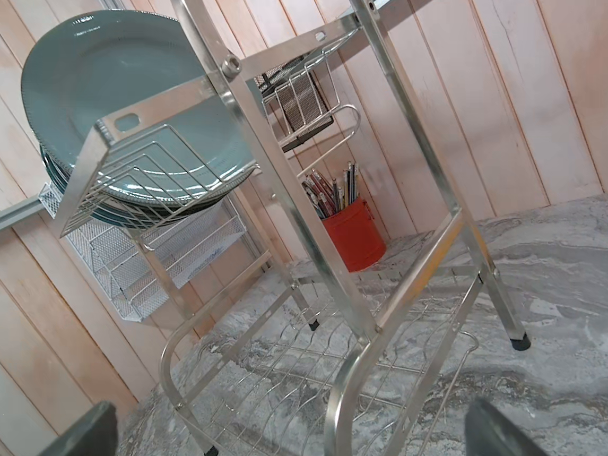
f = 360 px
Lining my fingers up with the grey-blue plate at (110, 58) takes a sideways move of 7 inches left.
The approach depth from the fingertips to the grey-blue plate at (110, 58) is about 13 inches.
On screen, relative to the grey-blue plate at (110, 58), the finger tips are lower.
